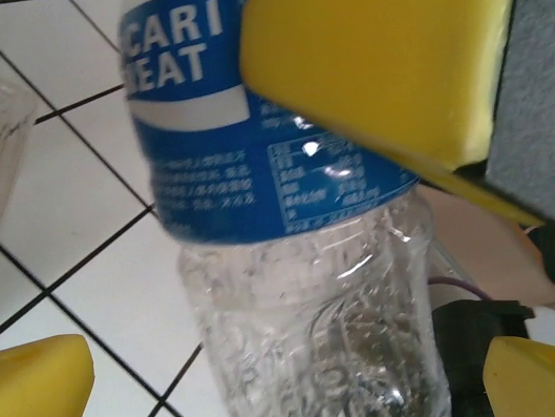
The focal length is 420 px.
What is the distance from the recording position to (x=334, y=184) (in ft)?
0.240

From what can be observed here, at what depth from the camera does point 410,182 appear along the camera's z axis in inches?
3.22

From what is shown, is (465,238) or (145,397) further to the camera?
(465,238)

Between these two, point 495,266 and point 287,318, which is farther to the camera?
point 495,266

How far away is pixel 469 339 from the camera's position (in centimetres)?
30.8

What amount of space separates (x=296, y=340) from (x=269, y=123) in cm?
4.8

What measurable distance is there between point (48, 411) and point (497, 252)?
66.3cm

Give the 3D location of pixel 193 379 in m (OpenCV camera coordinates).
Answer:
(-0.058, 0.119, 0.289)

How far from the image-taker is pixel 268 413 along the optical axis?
0.317 ft

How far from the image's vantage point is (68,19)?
36.6cm

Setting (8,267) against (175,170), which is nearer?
(175,170)

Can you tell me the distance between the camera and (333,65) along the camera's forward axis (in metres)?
0.058

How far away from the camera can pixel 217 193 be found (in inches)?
2.96

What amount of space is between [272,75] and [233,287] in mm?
45

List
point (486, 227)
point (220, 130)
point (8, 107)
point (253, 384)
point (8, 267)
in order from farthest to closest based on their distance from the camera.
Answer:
point (486, 227), point (8, 107), point (8, 267), point (253, 384), point (220, 130)

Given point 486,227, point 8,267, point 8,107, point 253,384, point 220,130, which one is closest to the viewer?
point 220,130

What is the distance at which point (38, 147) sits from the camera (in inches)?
11.53

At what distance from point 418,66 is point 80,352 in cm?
8.7

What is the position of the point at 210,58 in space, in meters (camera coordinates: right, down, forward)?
(-0.011, -0.024, 0.067)

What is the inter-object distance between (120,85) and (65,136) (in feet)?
0.272

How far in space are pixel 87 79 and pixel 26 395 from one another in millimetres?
331

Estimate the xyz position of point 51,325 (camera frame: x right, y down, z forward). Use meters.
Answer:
(-0.134, 0.069, 0.247)

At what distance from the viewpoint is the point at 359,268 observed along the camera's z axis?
88mm
